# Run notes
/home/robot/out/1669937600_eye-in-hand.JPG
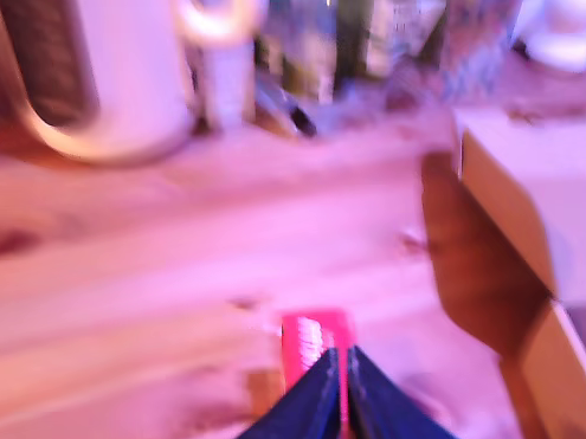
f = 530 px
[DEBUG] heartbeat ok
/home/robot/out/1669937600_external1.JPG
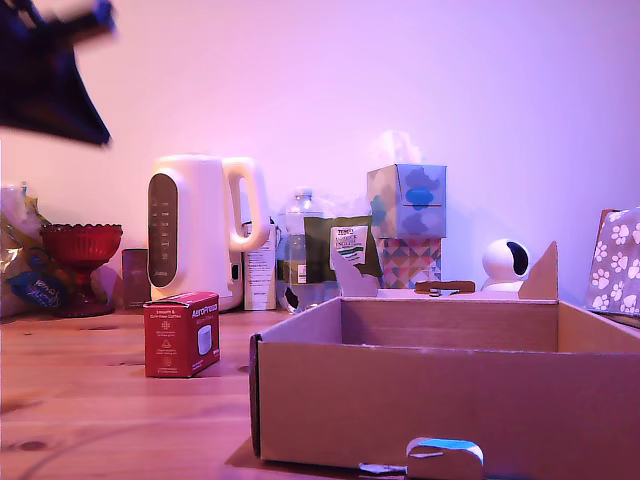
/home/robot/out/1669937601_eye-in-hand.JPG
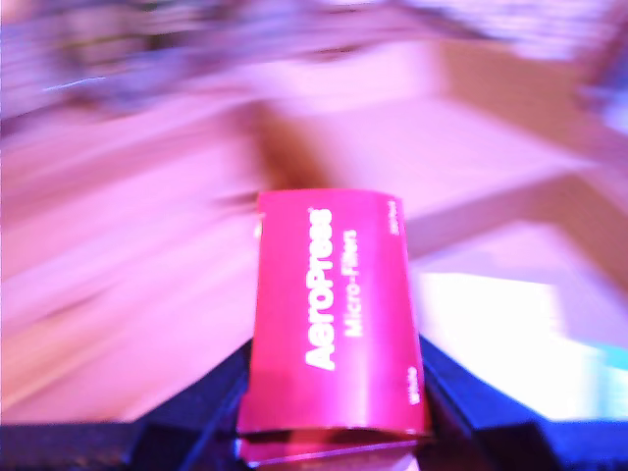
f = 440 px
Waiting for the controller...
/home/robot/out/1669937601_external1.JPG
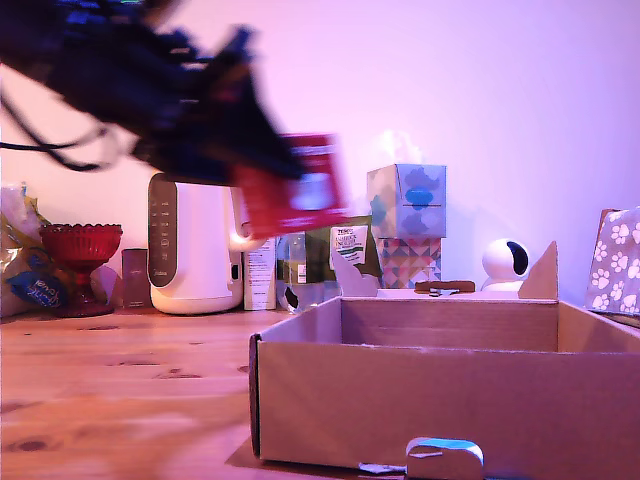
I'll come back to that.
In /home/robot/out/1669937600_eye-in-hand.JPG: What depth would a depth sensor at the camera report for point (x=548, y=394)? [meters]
0.313 m.
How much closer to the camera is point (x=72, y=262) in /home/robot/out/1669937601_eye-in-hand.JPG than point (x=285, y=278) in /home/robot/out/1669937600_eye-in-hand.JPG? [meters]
0.059 m.
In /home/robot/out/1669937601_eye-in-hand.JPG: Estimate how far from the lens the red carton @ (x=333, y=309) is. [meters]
0.095 m.
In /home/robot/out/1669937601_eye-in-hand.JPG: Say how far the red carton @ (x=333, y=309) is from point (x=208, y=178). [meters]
0.351 m.
